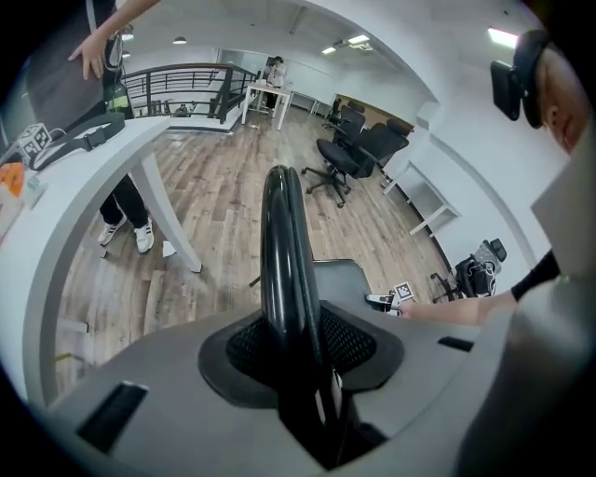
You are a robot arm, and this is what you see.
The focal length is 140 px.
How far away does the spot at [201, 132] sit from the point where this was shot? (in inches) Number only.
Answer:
61.3
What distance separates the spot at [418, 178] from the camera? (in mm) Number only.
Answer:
2291
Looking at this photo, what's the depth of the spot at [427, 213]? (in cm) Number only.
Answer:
217.6
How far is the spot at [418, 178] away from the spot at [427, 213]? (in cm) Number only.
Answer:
78.0
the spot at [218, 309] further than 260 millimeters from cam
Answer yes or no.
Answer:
Yes.
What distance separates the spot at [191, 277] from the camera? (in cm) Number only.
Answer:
64.5
